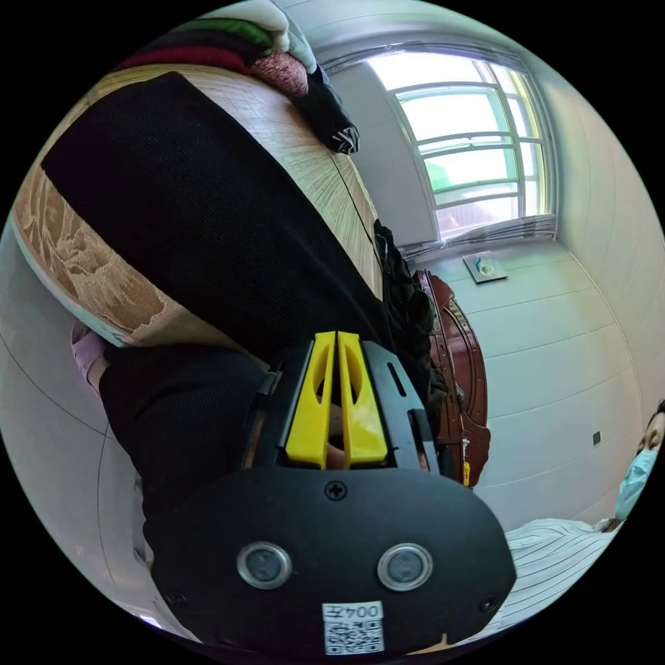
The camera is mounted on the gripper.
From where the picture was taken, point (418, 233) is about 264.7 centimetres away.
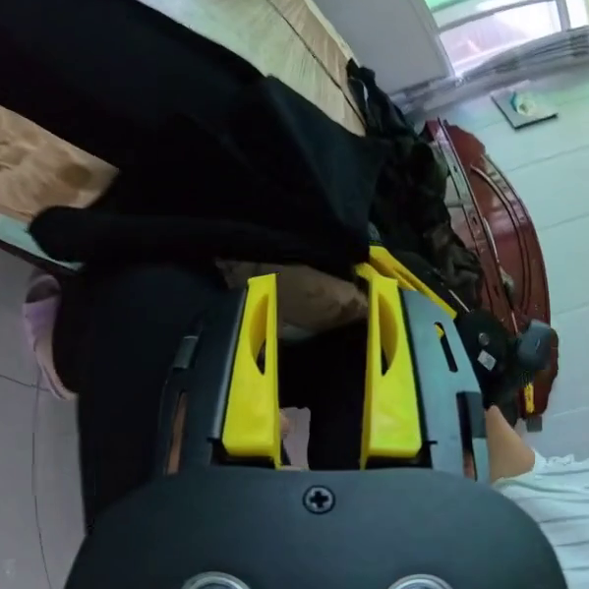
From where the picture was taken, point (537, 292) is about 141.5 centimetres away.
